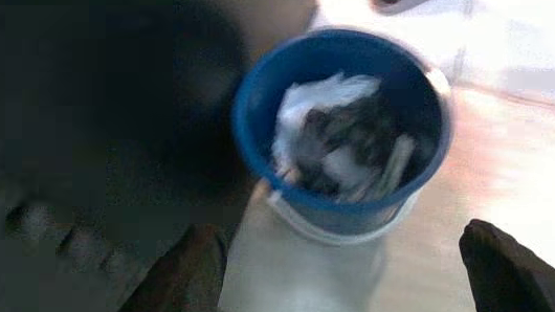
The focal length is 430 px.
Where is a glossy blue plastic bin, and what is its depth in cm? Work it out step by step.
Pixel: (415, 89)
Edge pixels: (254, 67), (420, 187)
Span in pixels = √((420 − 254)² + (187 − 67)²) = 205 px
Real span ≈ 26.8 cm
Distance from the camera = focal length × real span / span in pixels = 430 × 26.8 / 205 = 56.2 cm
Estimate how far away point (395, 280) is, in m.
0.717
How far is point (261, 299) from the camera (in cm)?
70.9
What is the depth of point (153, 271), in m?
0.084
